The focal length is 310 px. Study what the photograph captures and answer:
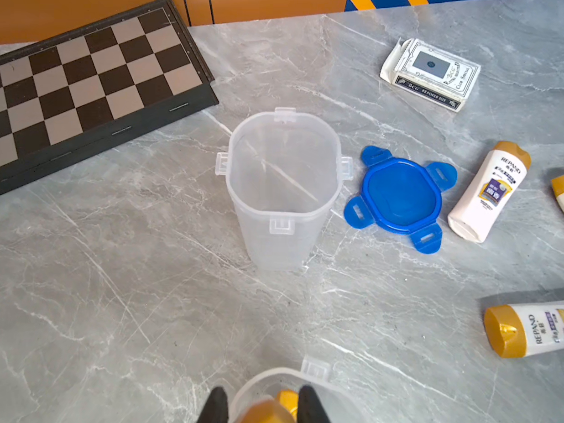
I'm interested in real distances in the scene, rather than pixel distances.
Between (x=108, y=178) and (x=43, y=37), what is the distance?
27.2 centimetres

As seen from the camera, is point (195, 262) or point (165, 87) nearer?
point (195, 262)

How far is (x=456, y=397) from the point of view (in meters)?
0.274

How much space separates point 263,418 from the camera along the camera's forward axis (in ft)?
0.246

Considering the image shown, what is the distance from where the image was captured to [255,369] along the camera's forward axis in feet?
0.900

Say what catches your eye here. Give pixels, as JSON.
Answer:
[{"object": "empty cup", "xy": [281, 187]}]

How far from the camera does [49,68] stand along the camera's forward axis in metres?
0.365

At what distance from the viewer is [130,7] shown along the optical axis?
43.7cm

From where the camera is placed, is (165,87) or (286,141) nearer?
(286,141)

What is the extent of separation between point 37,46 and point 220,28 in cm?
23.8

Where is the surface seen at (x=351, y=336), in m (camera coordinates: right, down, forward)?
(0.065, 0.112, 0.290)

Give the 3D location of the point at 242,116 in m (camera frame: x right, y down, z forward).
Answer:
(-0.052, -0.111, 0.391)

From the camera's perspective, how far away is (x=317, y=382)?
26.8 cm

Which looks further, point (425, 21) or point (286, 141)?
point (425, 21)

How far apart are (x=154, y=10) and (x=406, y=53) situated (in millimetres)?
333

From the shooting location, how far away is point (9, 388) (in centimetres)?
25.8

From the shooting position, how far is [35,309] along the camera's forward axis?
0.287 meters

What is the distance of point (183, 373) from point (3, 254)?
0.231m
